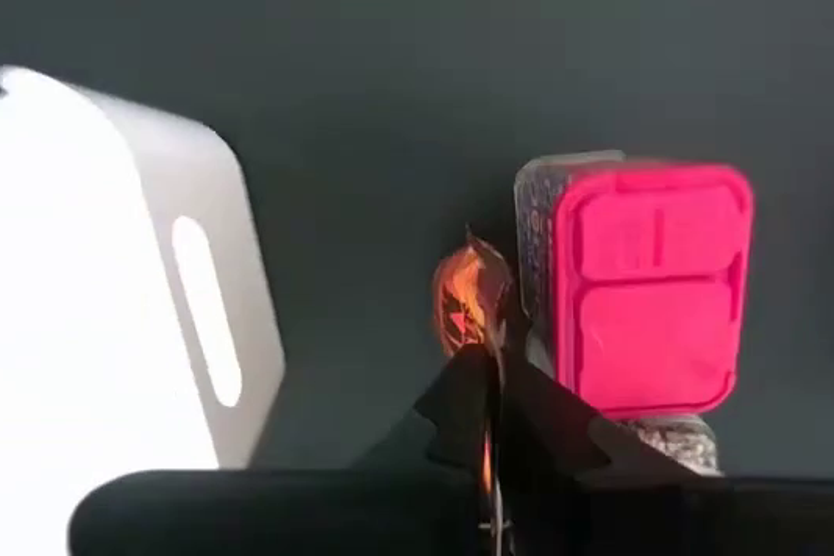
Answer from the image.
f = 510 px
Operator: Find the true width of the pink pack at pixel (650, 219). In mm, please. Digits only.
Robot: 48
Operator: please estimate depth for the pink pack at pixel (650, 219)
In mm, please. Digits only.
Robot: 121
